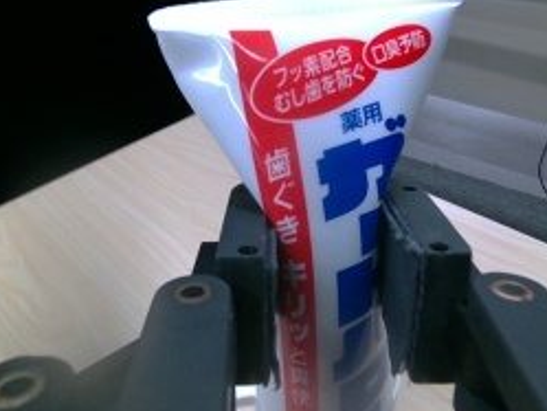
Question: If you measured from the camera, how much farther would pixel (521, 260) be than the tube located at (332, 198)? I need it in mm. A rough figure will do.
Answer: 333

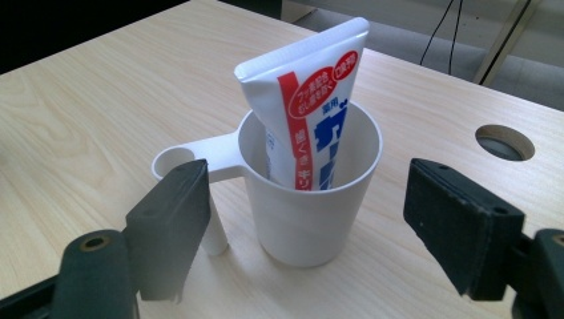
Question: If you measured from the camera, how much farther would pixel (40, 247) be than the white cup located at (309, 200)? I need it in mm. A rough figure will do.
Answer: 89

